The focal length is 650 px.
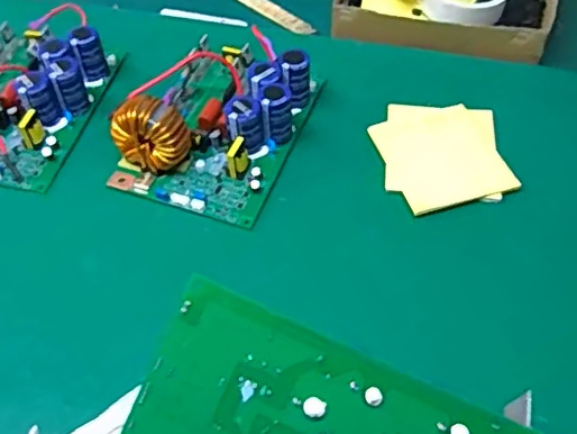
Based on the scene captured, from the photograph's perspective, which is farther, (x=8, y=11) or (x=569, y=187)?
(x=8, y=11)

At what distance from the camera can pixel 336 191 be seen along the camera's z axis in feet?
1.820

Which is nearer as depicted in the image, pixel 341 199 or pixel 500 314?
pixel 500 314

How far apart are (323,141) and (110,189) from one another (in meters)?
0.195

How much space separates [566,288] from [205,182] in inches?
11.74

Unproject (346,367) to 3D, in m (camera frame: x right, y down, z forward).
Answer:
(0.030, 0.076, 0.343)

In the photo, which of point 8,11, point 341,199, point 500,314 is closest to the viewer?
point 500,314

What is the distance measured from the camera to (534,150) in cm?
57.2

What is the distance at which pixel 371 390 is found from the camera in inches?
13.44

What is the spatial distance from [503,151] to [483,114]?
0.048 meters

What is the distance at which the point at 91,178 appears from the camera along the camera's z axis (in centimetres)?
57.1

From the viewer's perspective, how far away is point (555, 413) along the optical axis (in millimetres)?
445

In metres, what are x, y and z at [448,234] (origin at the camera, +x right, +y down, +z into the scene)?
(0.129, 0.013, 0.529)

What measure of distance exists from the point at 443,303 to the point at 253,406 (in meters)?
0.212

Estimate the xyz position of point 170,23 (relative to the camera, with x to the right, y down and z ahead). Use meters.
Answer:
(-0.134, -0.220, 0.716)

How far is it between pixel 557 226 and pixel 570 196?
3.5 cm

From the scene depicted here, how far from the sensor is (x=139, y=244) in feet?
1.755

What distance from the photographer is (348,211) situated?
54.2cm

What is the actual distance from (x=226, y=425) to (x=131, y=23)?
523 mm

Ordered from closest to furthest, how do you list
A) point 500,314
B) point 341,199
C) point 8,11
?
point 500,314, point 341,199, point 8,11

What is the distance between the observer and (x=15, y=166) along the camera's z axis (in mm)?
577

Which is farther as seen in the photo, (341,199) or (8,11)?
(8,11)

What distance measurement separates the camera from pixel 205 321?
13.44 inches
